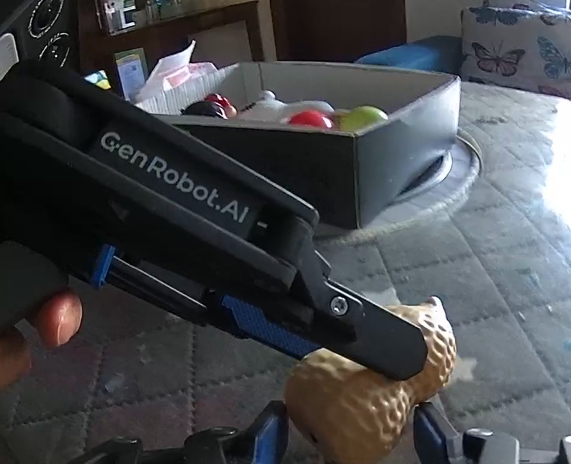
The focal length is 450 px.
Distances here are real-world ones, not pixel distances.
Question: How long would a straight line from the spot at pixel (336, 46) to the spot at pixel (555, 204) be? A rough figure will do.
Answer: 246 cm

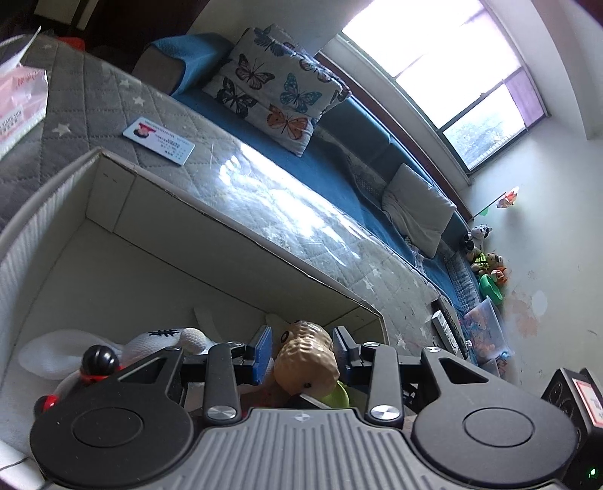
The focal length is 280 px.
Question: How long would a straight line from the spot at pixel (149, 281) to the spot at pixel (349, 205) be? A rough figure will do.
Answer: 133 cm

